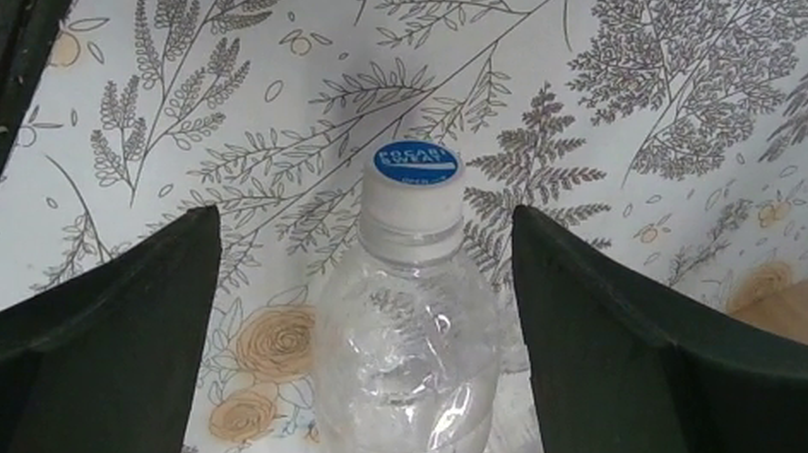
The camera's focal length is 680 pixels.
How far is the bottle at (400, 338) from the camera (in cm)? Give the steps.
Physical span ≈ 5.8 cm
Opposite edges: (315, 338), (497, 338)
Apparent span = 497 - 315 = 182 px
Depth = focal length * physical span / apparent span = 680 * 5.8 / 182 = 21.7 cm
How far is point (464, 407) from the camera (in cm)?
21.1
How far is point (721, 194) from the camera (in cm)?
29.0
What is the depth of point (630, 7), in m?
0.230
